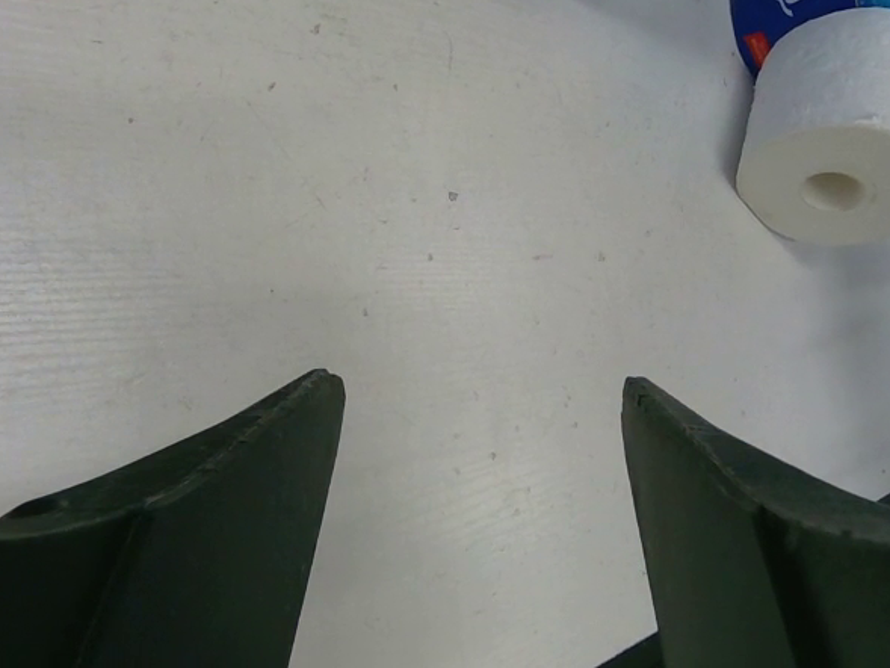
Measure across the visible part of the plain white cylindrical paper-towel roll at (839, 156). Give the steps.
Real span ~ 14.4 cm
Opposite edges: (830, 243), (856, 9)
Span in pixels = sqrt((856 - 830)**2 + (243 - 9)**2) = 235 px
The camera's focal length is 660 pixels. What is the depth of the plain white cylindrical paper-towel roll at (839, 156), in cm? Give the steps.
Distance from the camera = focal length * real span / span in pixels = 660 * 14.4 / 235 = 40.4 cm
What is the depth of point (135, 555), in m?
0.07
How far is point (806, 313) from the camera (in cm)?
46.7
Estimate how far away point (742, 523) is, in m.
0.07
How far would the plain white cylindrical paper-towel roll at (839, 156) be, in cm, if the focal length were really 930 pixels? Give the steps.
Distance from the camera = focal length * real span / span in pixels = 930 * 14.4 / 235 = 57.0 cm
